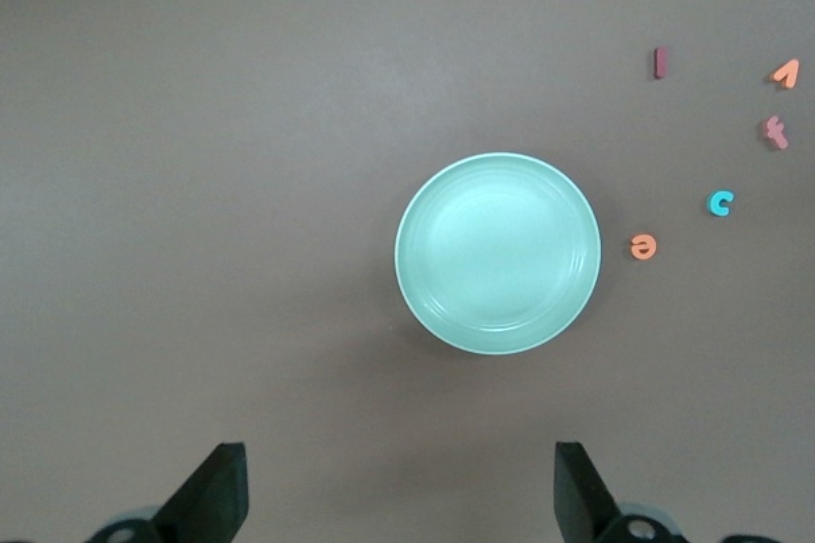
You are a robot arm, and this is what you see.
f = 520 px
Prompt: Could you work out the full three-part move from my fingertips to the green plate at pixel 499,253? Answer in cm.
Response: Looks like 7.3 centimeters right, 3.3 centimeters up and 36.1 centimeters forward.

